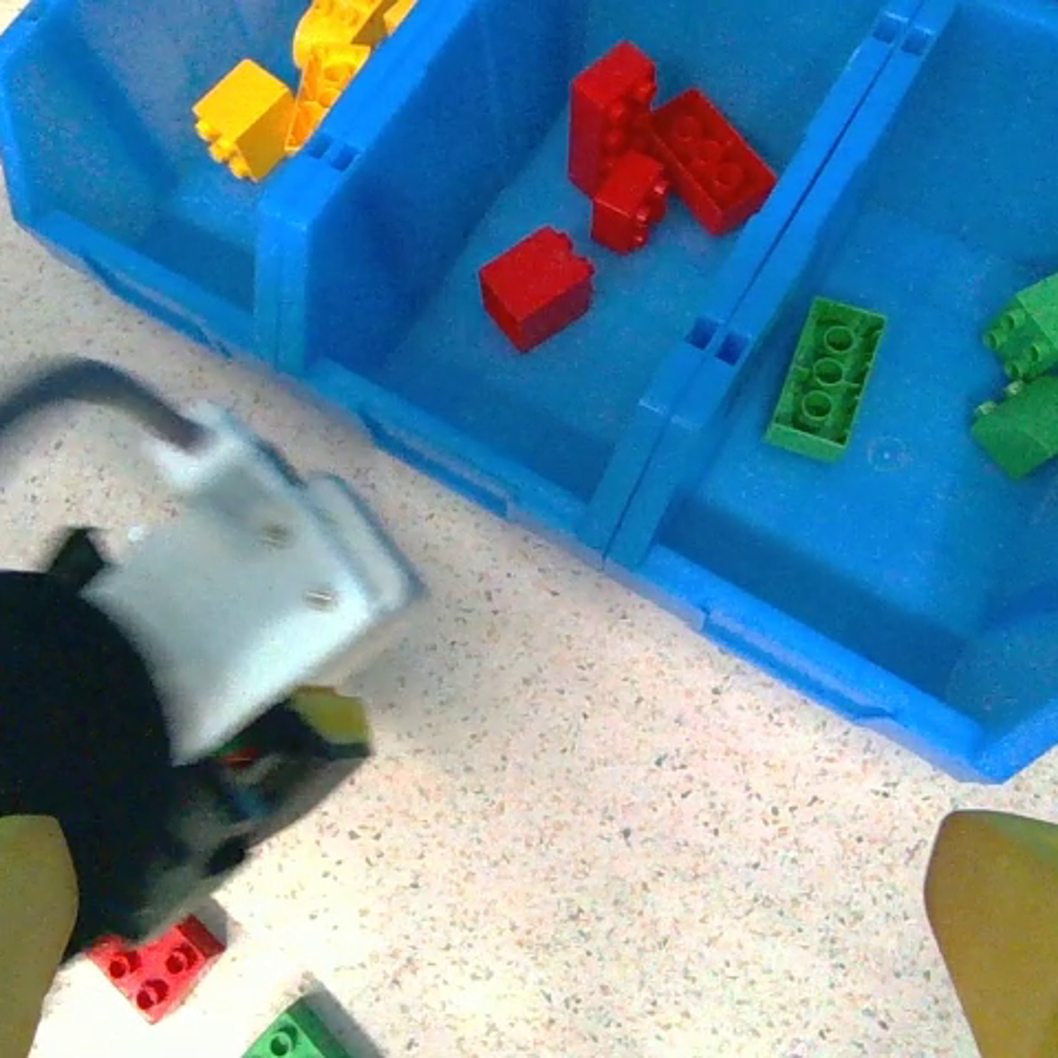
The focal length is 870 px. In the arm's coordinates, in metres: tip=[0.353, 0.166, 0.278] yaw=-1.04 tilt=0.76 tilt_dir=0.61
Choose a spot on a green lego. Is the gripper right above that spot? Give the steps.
Green lego: pixel (1045, 413)
Where the gripper would land: (546, 821)
Offset right in the image ~ 0.201 m
Offset up in the image ~ 0.151 m
Image right, in the arm's axes = (cos(yaw), sin(yaw)) = (cos(-1.04), sin(-1.04)) = (0.506, -0.862)
Image up, in the arm's axes = (-sin(yaw), cos(yaw)) = (0.862, 0.506)
Move = offset right * image right + offset up * image up = 0.201 * (0.506, -0.862) + 0.151 * (0.862, 0.506) = (0.232, -0.097) m
Target = tip + move = (0.353, 0.166) + (0.232, -0.097) = (0.585, 0.069) m
Length of the move = sqrt(0.232**2 + (-0.097)**2) = 0.251 m
Lined up (within 0.02 m)? 0.251 >= 0.02, so no
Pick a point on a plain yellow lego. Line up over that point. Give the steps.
Plain yellow lego: pixel (243, 115)
Where the gripper would land: (546, 821)
Offset right in the image ~ -0.135 m
Offset up in the image ~ 0.324 m
Image right, in the arm's axes = (cos(yaw), sin(yaw)) = (cos(-1.04), sin(-1.04)) = (0.506, -0.862)
Image up, in the arm's axes = (-sin(yaw), cos(yaw)) = (0.862, 0.506)
Move = offset right * image right + offset up * image up = -0.135 * (0.506, -0.862) + 0.324 * (0.862, 0.506) = (0.211, 0.280) m
Target = tip + move = (0.353, 0.166) + (0.211, 0.280) = (0.564, 0.446) m
Length of the move = sqrt(0.211**2 + 0.280**2) = 0.351 m
Lined up already (within 0.02 m)? 0.351 >= 0.02, so no
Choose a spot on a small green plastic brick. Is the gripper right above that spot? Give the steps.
Small green plastic brick: pixel (821, 397)
Where the gripper would land: (546, 821)
Offset right in the image ~ 0.117 m
Offset up in the image ~ 0.164 m
Image right, in the arm's axes = (cos(yaw), sin(yaw)) = (cos(-1.04), sin(-1.04)) = (0.506, -0.862)
Image up, in the arm's axes = (-sin(yaw), cos(yaw)) = (0.862, 0.506)
Move = offset right * image right + offset up * image up = 0.117 * (0.506, -0.862) + 0.164 * (0.862, 0.506) = (0.201, -0.018) m
Target = tip + move = (0.353, 0.166) + (0.201, -0.018) = (0.554, 0.148) m
Length of the move = sqrt(0.201**2 + (-0.018)**2) = 0.202 m
Lined up (within 0.02 m)? 0.202 >= 0.02, so no
